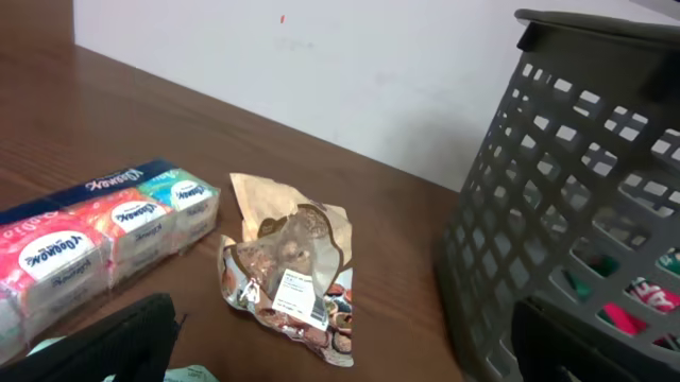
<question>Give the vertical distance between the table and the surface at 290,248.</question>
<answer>approx. 2.9 centimeters</answer>
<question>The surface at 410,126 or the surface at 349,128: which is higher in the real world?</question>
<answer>the surface at 410,126</answer>
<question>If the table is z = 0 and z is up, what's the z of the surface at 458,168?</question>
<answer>approx. 4.2 centimeters</answer>
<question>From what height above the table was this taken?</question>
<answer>approx. 24.6 centimeters</answer>
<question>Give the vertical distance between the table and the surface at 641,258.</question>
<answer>approx. 18.3 centimeters</answer>
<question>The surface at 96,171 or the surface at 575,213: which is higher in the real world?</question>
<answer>the surface at 575,213</answer>
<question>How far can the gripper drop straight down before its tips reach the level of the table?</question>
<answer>approx. 17.1 centimeters</answer>
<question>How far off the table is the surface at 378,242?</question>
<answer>approx. 0.0 centimeters</answer>
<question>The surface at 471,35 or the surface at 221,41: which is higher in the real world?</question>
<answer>the surface at 471,35</answer>
